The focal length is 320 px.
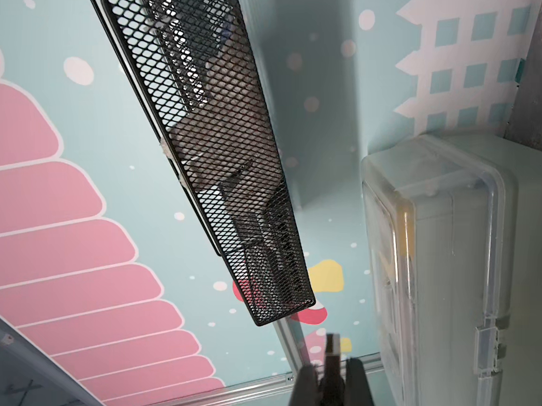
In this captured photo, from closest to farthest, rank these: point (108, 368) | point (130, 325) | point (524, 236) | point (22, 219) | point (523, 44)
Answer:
1. point (524, 236)
2. point (523, 44)
3. point (22, 219)
4. point (130, 325)
5. point (108, 368)

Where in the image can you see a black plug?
(332, 343)

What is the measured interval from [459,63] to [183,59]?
14.75 inches

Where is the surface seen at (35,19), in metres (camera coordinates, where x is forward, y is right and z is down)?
(0.405, -0.251, -0.187)

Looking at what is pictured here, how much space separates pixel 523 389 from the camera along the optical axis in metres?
0.383

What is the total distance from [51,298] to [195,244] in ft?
0.999

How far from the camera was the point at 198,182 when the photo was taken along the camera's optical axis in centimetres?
29.8

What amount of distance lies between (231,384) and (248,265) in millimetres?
688

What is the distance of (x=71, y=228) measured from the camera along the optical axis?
22.95 inches

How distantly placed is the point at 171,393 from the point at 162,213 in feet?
1.977

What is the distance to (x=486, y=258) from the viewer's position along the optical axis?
0.319 m

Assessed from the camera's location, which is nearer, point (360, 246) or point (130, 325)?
point (360, 246)

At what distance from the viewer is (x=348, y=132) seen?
476 millimetres

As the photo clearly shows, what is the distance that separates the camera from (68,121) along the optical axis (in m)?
0.473

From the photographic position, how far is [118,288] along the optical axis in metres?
0.674

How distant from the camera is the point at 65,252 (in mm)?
616

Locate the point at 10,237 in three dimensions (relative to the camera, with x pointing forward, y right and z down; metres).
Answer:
(0.593, -0.409, 0.054)

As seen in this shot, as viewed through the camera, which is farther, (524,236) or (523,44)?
(523,44)
